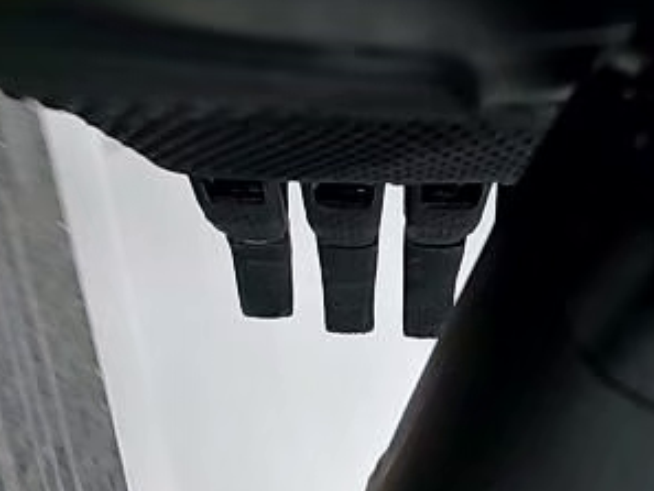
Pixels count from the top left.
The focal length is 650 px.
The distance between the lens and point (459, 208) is 12.3 centimetres.
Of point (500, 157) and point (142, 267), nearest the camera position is point (500, 157).
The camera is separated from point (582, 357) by 4.1 centimetres.
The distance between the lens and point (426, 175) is 9.1 centimetres.
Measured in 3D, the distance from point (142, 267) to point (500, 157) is 55.1 centimetres.
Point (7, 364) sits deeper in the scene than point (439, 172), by 55.6 centimetres.
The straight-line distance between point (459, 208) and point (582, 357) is 8.4 centimetres.
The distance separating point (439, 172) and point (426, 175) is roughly 0.2 centimetres.
